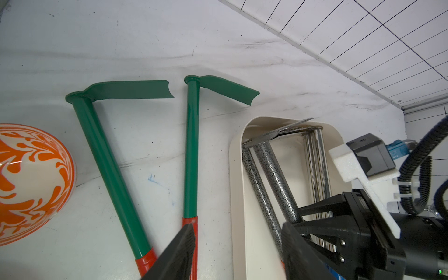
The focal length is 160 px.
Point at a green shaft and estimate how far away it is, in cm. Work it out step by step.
Position in the image: (89, 120)
Opposite edges: (79, 96), (144, 254)
Apparent size = √((144 - 79)² + (254 - 96)²) = 171 px
Actual size ≈ 22.4 cm
Distance = focal length × actual size / apparent size = 160 × 22.4 / 171 = 21.0 cm
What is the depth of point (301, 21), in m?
0.428
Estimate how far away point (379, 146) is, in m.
0.148
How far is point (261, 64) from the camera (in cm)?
39.3
